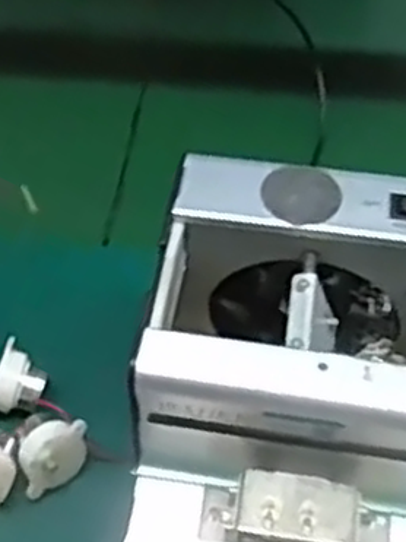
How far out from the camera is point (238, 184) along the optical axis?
0.431m

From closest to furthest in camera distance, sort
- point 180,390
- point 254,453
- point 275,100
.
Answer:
point 180,390
point 254,453
point 275,100

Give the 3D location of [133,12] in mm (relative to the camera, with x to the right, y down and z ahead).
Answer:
(-64, -239, 892)

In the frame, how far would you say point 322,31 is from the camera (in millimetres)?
899

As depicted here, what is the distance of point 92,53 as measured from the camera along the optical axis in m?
0.760

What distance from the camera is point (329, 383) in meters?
0.374

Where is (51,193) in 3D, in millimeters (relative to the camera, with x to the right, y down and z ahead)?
(-102, -52, 659)

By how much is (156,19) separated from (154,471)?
1.883ft

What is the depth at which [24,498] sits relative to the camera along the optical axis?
1.624 feet

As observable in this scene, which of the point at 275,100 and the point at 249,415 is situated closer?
the point at 249,415

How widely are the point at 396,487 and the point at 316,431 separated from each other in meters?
0.051

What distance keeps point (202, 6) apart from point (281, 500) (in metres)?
0.604

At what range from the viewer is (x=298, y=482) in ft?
1.285

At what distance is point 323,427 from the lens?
0.381 metres

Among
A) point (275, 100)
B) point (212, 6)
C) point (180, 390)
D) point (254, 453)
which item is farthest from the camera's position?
point (212, 6)

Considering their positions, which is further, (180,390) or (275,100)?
(275,100)

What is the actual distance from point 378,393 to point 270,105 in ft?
1.180

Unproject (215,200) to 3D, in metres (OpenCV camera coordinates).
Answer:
(0.005, -0.031, 0.430)

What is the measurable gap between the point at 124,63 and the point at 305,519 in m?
0.451

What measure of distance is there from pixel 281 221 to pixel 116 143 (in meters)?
0.285

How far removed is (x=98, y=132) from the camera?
2.278 ft

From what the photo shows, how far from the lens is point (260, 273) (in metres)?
0.448
